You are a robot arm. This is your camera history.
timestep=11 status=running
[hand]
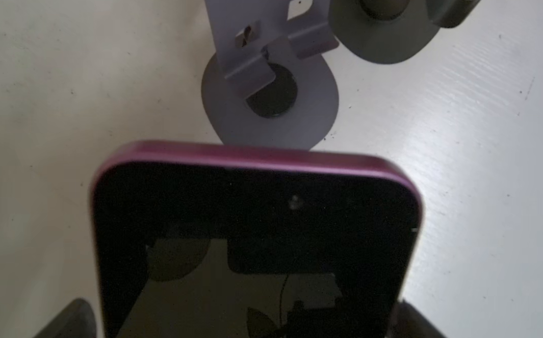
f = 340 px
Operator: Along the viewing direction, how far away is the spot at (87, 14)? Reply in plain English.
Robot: The spot at (87, 14) sits about 20 centimetres away.
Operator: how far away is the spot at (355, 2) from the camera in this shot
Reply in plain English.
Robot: Around 22 centimetres.
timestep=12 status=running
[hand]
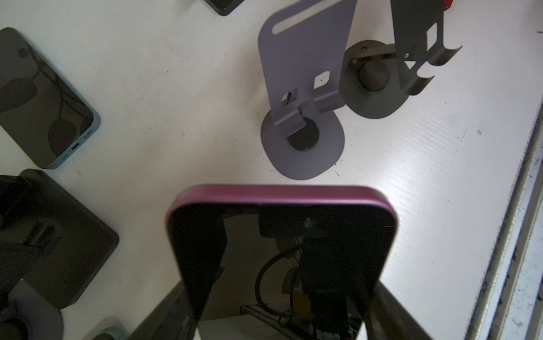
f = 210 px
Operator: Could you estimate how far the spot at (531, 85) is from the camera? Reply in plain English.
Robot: Roughly 22 centimetres.
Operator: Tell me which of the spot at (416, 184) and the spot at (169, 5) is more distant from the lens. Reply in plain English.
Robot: The spot at (169, 5) is the more distant one.
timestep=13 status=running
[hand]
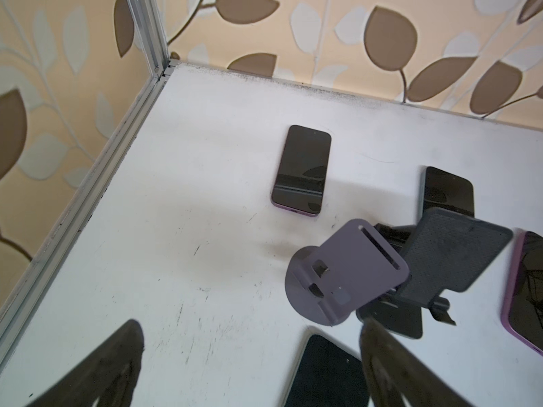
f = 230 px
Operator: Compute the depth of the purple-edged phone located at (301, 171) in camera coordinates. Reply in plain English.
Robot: Estimated at 34 centimetres.
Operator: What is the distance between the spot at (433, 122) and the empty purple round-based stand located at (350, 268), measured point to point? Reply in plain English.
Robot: About 38 centimetres apart.
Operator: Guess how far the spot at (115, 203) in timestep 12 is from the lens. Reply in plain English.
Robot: The camera is 21 centimetres from the spot at (115, 203) in timestep 12.
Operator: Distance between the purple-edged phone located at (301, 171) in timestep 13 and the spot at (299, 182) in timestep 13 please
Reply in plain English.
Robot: Around 2 centimetres, point to point.
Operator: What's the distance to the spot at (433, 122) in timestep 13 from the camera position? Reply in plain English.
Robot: Maybe 44 centimetres.
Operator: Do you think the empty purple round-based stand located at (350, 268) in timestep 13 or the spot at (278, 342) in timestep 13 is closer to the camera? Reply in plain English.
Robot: The empty purple round-based stand located at (350, 268) in timestep 13, by the look of it.
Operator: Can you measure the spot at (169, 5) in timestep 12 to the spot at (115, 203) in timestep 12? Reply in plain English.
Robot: My estimate is 21 centimetres.
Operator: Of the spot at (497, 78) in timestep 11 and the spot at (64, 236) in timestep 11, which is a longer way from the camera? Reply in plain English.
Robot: That would be the spot at (497, 78) in timestep 11.
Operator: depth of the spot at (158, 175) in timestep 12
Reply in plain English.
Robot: The spot at (158, 175) in timestep 12 sits about 22 centimetres away.
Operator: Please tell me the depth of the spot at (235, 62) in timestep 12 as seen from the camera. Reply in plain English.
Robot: 23 centimetres or so.
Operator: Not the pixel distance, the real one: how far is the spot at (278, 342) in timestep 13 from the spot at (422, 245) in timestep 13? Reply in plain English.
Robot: Looks like 17 centimetres.
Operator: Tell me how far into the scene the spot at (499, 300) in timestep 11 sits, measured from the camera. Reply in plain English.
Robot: It's roughly 22 centimetres from the lens.
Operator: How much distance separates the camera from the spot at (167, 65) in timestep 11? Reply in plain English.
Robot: I'd say 21 centimetres.
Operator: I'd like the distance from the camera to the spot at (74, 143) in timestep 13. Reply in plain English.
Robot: 30 centimetres or so.
